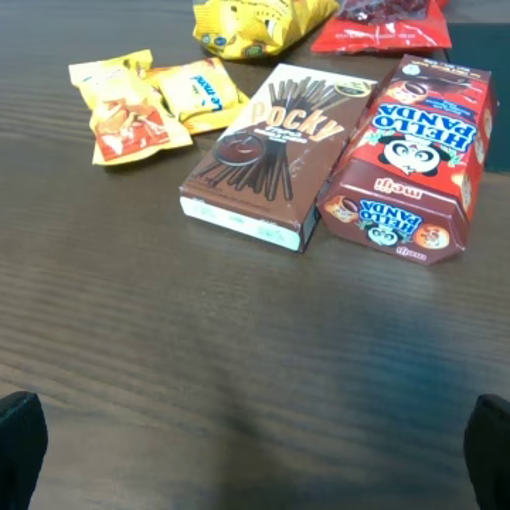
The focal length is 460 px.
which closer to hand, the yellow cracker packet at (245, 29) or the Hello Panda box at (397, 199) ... Hello Panda box
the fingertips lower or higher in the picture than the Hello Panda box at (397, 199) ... Lower
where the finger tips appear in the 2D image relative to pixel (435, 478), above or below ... Above
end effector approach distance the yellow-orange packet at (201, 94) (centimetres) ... 27.1
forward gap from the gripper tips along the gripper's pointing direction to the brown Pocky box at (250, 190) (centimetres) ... 18.1
